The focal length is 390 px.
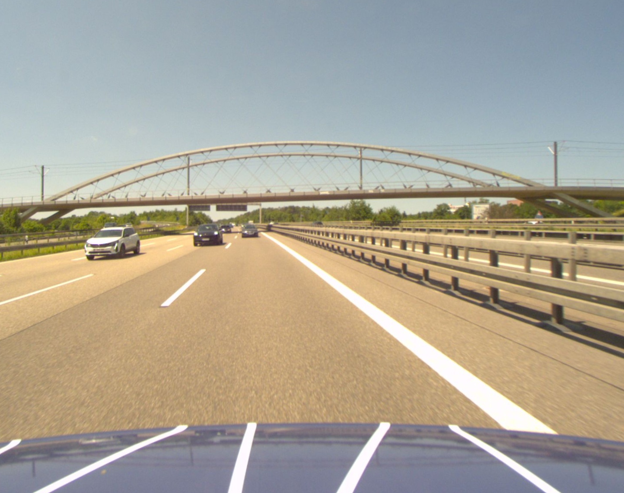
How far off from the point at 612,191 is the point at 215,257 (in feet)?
211

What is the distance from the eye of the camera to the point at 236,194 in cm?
6148

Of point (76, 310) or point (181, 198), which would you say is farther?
point (181, 198)

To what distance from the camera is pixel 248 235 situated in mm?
41077

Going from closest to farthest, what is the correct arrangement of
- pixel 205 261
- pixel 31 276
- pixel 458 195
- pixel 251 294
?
pixel 251 294 → pixel 31 276 → pixel 205 261 → pixel 458 195

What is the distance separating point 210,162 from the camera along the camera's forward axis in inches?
2829

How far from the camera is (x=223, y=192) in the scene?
205ft

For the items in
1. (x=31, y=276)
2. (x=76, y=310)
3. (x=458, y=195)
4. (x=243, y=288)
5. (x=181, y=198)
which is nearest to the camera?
(x=76, y=310)

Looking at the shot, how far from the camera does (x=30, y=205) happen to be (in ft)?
214

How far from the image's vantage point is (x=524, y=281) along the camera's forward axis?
10883mm

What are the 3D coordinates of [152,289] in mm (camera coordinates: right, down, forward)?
(-4211, 1138, 9821)

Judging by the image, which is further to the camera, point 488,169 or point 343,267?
point 488,169

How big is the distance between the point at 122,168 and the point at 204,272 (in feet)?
191

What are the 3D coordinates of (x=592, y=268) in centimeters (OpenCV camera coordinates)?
(303, 23, 491)

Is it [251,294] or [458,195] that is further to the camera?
[458,195]

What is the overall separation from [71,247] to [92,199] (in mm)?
38149

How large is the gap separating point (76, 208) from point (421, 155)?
64896mm

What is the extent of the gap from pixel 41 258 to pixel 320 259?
17.1m

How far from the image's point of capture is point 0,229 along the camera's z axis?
153ft

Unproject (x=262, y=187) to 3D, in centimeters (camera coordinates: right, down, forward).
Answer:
(-873, -987, 6435)

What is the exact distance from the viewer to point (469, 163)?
2425 inches

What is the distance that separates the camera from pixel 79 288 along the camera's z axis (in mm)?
10227

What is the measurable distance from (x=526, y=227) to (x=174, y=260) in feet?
102
